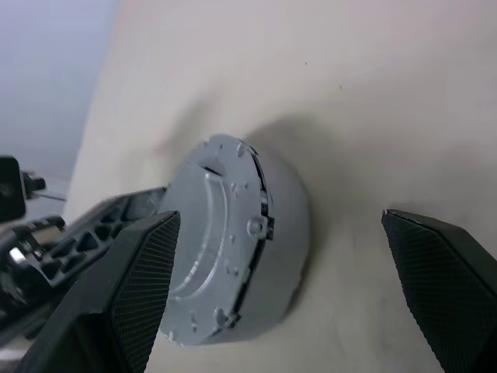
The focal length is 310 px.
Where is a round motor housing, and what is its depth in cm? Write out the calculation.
Pixel: (241, 201)
Edges: (233, 137), (235, 339)
Apparent size = √((235 - 233)² + (339 - 137)²) = 202 px
Real size ≈ 7.9 cm
Distance = focal length · real size / apparent size = 310 · 7.9 / 202 = 12.1 cm
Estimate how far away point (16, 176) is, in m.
0.181
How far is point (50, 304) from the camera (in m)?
0.142
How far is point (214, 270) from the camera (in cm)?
11.7
